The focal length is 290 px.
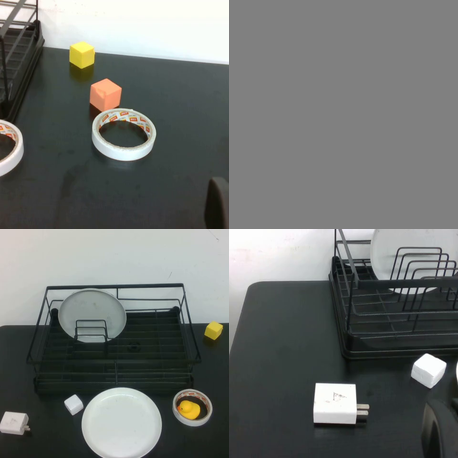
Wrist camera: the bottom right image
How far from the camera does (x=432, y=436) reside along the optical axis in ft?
0.327

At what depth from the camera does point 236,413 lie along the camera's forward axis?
37.2cm

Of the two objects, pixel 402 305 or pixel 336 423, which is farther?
pixel 402 305

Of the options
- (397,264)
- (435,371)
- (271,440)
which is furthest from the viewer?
(397,264)

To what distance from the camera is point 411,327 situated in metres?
0.523

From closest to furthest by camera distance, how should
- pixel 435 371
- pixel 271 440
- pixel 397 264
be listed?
pixel 271 440 < pixel 435 371 < pixel 397 264

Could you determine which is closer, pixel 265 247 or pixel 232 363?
pixel 232 363

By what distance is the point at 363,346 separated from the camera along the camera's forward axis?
0.455m

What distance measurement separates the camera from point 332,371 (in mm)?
441

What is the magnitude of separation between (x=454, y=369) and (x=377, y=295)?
220 millimetres

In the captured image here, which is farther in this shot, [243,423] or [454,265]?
[454,265]

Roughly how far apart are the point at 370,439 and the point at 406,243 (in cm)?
36.9

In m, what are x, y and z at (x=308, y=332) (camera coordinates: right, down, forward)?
(-0.064, -0.019, 0.518)

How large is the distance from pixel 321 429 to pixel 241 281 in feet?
1.498

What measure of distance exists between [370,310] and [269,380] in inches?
9.47

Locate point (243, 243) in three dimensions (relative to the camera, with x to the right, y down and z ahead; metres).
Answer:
(-0.215, -0.217, 0.622)

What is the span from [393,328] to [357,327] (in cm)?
6.2

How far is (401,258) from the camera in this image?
0.556 metres

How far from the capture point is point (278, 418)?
367 mm

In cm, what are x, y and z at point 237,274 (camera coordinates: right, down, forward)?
(-24.5, -15.8, 66.3)

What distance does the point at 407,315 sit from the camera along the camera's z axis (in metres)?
0.549

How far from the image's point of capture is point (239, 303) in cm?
70.6

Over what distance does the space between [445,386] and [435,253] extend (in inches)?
10.45
